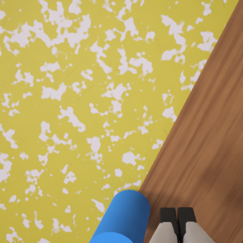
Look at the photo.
the cylinder axial distance ahead of gripper - 0.026 metres
Camera frame vertical offset sign from the tool axis for the cylinder - down
